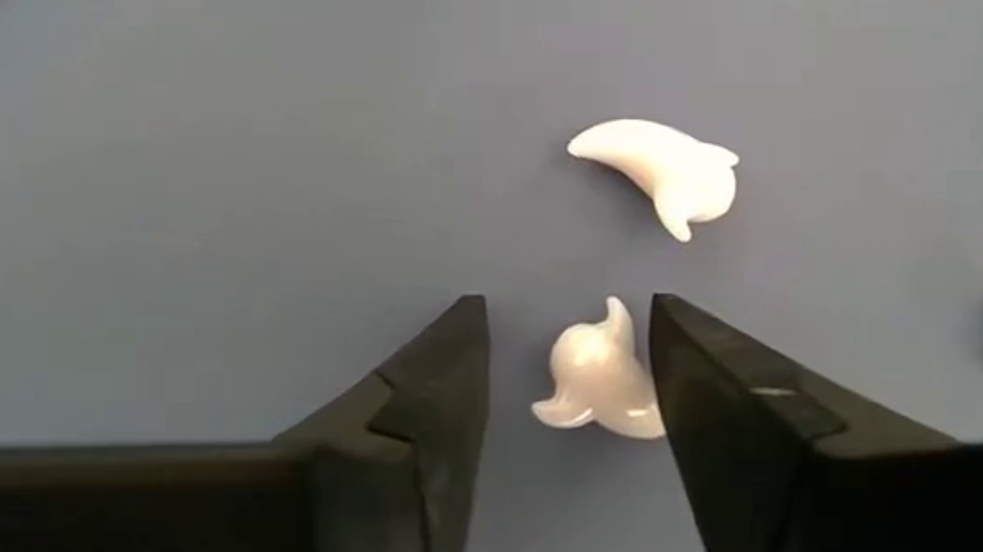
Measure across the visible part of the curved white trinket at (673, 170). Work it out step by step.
Actual size ≈ 2.6 cm
Edges: (612, 121), (725, 212)
Size in pixels = √((725 − 612)² + (212 − 121)²) = 145 px
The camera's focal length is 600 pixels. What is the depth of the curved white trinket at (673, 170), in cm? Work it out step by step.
Distance from the camera = focal length × actual size / size in pixels = 600 × 2.6 / 145 = 10.8 cm
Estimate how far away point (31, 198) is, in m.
0.093
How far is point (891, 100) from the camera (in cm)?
12.4
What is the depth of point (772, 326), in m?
0.114
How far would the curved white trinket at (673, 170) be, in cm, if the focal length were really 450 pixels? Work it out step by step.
Distance from the camera = focal length × actual size / size in pixels = 450 × 2.6 / 145 = 8.1 cm
